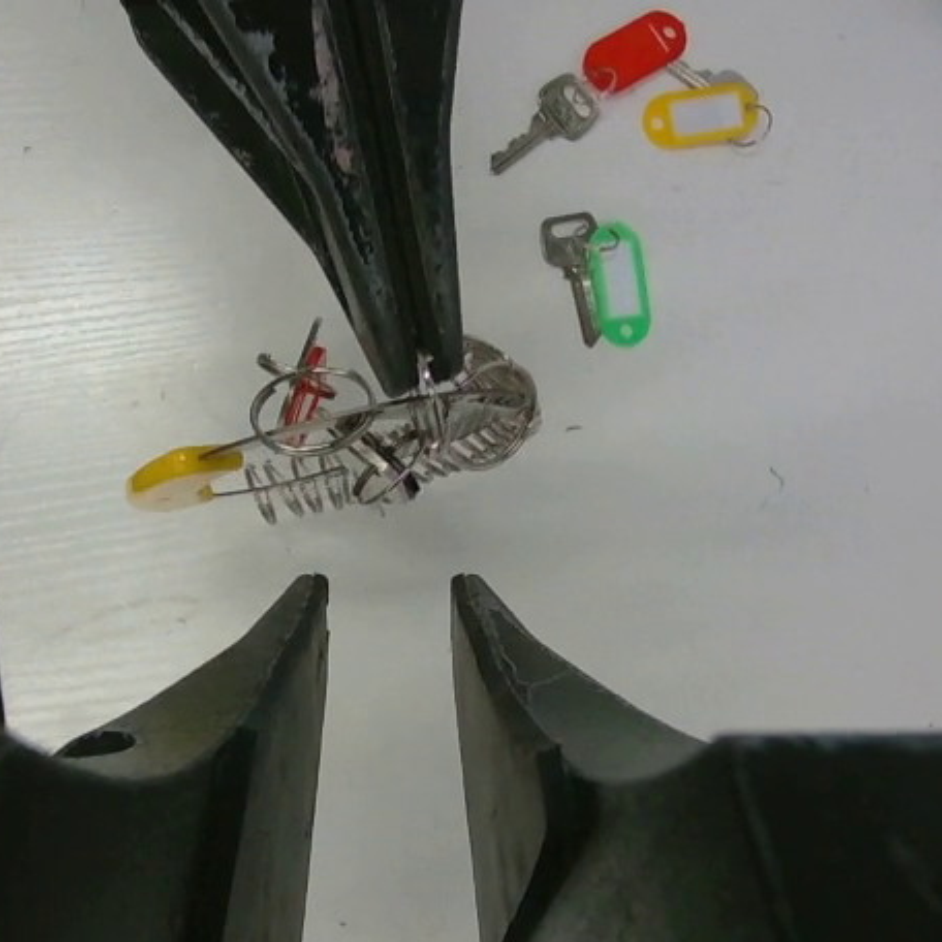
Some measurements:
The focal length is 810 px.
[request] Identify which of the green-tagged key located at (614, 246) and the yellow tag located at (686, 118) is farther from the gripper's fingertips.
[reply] yellow tag
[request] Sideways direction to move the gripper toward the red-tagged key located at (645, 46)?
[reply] right
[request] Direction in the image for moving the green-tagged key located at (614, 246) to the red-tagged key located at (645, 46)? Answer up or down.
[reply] up
